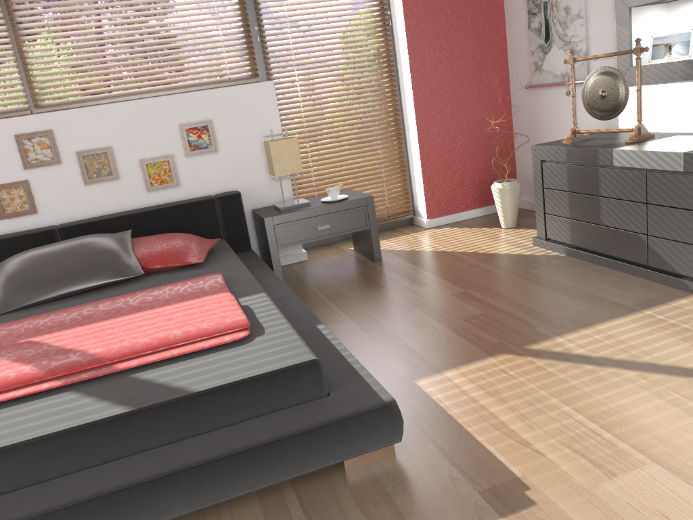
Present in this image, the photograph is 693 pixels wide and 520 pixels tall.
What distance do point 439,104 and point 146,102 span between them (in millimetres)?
2018

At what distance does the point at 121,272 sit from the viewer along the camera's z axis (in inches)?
117

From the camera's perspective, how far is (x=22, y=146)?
3.43 m

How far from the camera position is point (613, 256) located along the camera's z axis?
3082mm

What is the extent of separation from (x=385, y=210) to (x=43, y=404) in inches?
123

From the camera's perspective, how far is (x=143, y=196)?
12.2ft

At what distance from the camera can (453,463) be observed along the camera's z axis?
1713mm

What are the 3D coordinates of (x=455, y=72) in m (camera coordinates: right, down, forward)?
(0.78, -1.35, 4.33)

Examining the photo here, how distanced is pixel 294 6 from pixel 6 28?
5.83ft

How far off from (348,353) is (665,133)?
86.4 inches

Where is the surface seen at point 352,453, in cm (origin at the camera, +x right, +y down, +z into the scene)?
(2, 55, 172)

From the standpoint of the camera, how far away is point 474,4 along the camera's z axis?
4.26m

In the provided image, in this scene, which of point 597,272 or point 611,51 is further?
point 611,51

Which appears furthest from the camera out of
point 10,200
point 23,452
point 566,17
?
point 566,17

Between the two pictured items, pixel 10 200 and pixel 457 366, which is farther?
pixel 10 200

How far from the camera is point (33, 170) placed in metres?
3.49

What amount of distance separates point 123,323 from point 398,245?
2.28 m

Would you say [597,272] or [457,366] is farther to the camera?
[597,272]

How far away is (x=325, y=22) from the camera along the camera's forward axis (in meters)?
4.13

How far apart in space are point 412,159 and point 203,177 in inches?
62.3

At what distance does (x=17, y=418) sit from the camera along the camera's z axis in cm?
170

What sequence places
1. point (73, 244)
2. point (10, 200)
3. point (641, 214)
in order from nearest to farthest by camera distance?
point (641, 214), point (73, 244), point (10, 200)

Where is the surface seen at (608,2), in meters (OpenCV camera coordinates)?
(1.50, -1.47, 3.43)
